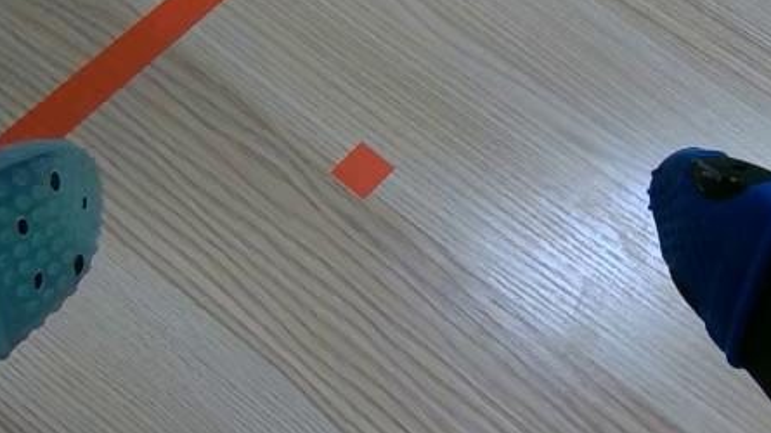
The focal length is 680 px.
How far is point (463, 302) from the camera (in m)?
0.280
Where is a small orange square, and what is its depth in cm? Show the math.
Position in the image: (364, 167)
Opposite edges: (346, 186), (377, 154)
Span in pixels = √((377 − 346)² + (186 − 154)²) = 45 px
True span ≈ 2.0 cm
Depth = focal length × true span ÷ span in pixels = 680 × 2.0 ÷ 45 = 30.2 cm
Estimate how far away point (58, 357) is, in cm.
25.1
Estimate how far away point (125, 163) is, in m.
0.284
